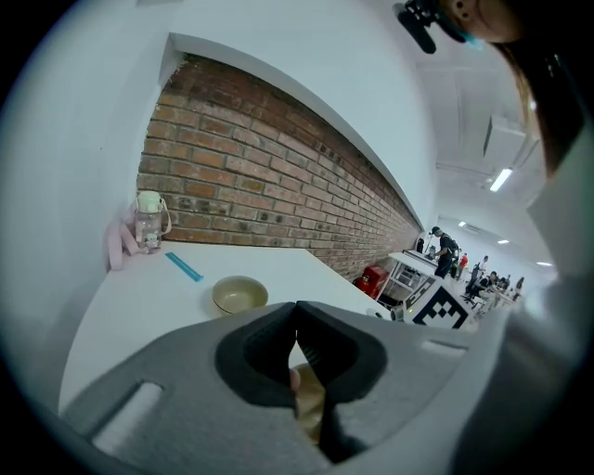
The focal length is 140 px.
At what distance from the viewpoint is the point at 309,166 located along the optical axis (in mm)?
657

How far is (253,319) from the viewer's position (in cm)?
7.4

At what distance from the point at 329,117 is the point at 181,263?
2.629ft

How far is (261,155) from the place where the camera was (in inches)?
20.27

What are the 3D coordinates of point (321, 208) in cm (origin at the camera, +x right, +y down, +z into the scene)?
(14.5, -16.5, 80.5)

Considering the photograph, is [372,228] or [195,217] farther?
[372,228]

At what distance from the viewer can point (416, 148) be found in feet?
3.67

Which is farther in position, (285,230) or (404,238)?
(404,238)

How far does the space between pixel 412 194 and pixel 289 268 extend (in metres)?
1.86

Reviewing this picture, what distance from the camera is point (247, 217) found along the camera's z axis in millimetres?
581

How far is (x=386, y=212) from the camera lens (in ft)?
4.57

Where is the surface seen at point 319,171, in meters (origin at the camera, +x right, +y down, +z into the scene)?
(0.122, -0.347, 0.701)

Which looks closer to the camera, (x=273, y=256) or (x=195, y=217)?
(x=195, y=217)

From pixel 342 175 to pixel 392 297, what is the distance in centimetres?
209.5

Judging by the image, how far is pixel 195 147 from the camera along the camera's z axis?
0.37 meters

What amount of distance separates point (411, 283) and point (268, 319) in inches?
87.44

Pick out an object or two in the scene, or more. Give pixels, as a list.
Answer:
- pink-handled clear cup (148, 223)
- held bowl (311, 398)

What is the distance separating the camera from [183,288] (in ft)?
0.91
